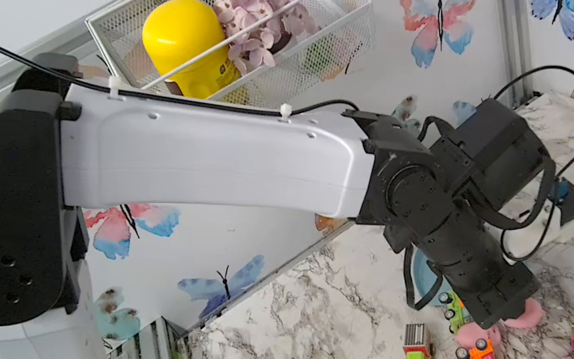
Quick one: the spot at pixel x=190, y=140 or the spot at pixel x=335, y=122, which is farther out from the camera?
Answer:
the spot at pixel x=335, y=122
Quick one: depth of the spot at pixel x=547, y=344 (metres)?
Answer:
Roughly 0.437m.
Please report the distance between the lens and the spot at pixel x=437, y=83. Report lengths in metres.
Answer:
The spot at pixel x=437, y=83 sits about 0.759m away.
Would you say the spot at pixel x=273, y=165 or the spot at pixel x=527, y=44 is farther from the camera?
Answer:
The farther one is the spot at pixel x=527, y=44.
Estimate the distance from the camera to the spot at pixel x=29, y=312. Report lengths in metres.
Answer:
Approximately 0.259m.
